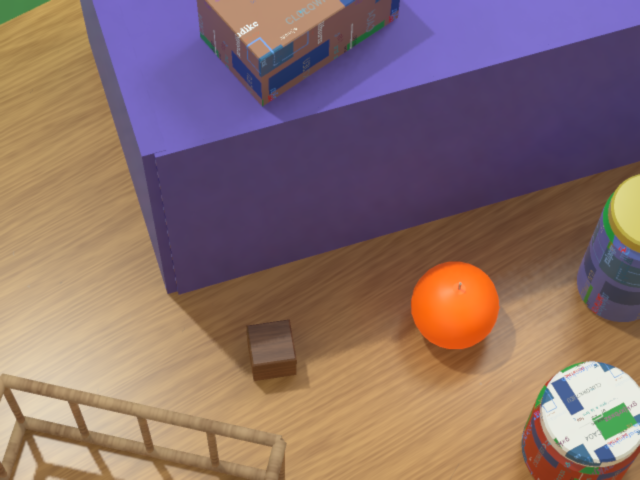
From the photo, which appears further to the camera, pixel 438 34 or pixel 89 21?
pixel 89 21

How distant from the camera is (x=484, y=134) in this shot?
117.3cm

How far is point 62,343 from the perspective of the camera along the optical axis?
4.040 feet

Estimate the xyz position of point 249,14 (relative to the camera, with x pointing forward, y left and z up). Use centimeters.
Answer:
(102.2, 4.9, 15.7)

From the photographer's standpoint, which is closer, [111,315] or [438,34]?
[438,34]

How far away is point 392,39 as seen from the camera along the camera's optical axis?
1087 millimetres

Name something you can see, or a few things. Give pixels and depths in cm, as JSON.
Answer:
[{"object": "jar", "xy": [583, 425], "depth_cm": 110.8}]

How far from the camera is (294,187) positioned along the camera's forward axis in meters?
1.15

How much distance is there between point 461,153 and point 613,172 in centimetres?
19.3

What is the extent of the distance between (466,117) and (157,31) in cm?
24.6

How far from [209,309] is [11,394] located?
0.19m

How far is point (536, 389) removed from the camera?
122.0cm

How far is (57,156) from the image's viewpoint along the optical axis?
1.31 meters

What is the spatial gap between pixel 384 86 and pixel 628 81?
22.5 cm

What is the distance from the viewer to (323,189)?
1.17m

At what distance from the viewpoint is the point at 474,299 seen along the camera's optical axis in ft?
3.89

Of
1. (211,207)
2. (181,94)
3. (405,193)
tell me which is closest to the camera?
(181,94)

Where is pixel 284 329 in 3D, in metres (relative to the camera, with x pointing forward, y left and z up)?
(1.201, 0.029, -0.073)
